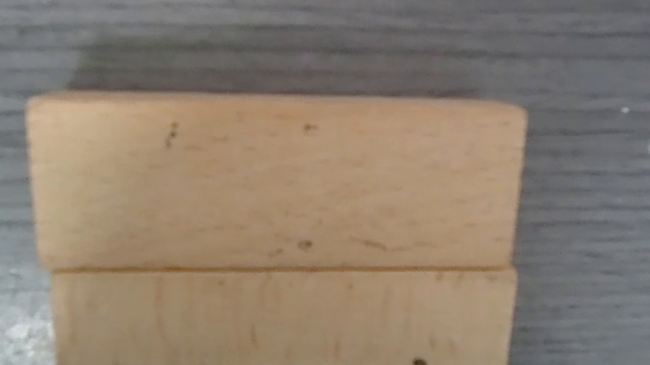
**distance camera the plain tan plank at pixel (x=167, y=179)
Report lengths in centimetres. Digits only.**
7.2

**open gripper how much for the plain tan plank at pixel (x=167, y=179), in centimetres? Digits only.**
2.5

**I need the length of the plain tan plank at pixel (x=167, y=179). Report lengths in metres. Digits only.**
0.073

